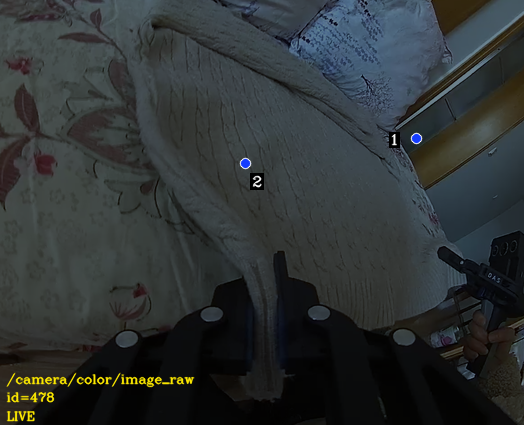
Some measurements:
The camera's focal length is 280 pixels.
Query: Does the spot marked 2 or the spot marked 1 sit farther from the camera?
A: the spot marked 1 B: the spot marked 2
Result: A
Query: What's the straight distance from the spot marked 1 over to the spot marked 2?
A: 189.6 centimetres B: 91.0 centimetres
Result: A
